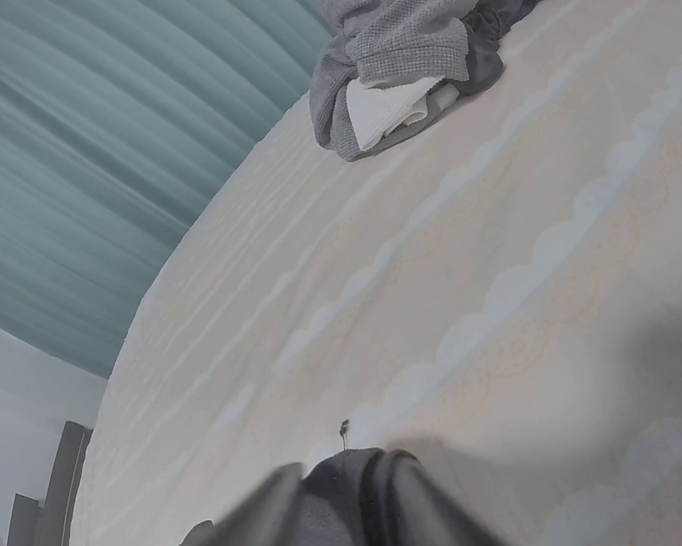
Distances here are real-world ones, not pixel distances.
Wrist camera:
(1) I'm wondering how far the spot at (146,210) is from the spot at (86,370).
Solution: Going straight from the spot at (86,370) to the spot at (146,210) covers 1.576 m.
(2) Given the spot at (213,140) and the spot at (492,486), return the one closer to the camera.
Solution: The spot at (213,140) and the spot at (492,486) differ in depth, and the closer of them is the spot at (492,486).
(3) what depth is the spot at (146,210) at
Solution: From where the picture was taken, the spot at (146,210) is about 1.387 m away.
